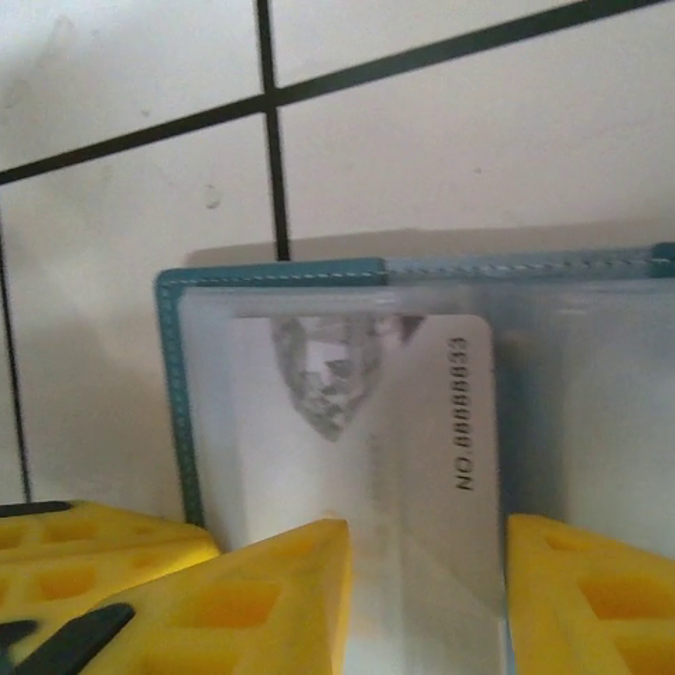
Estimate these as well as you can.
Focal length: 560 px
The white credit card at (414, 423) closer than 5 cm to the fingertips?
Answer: Yep
